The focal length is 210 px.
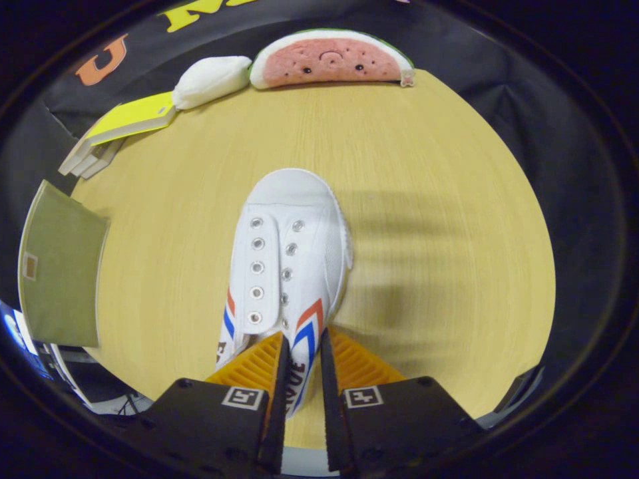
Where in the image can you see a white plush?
(211, 82)

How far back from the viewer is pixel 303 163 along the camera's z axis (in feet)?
0.723

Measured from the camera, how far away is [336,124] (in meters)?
0.246

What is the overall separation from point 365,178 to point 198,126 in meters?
0.335

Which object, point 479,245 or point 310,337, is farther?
point 479,245

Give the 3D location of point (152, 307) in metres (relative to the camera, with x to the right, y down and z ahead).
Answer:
(-0.184, 0.086, 0.171)

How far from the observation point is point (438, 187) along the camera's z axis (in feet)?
0.621

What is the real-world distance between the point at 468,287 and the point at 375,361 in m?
0.115

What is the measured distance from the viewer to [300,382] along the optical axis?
0.108 meters

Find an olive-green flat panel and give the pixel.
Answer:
(61, 266)

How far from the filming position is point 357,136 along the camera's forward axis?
0.230 m

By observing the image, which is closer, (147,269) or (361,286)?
(361,286)

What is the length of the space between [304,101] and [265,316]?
35.8cm

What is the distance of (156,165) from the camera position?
0.276 metres

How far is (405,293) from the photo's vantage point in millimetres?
155

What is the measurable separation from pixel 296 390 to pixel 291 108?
0.397 m

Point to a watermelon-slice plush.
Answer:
(334,60)

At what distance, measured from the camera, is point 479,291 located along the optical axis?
14.5 centimetres

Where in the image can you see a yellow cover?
(131, 118)

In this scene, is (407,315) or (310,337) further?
(407,315)

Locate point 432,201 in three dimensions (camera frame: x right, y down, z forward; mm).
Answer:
(110, -43, 184)
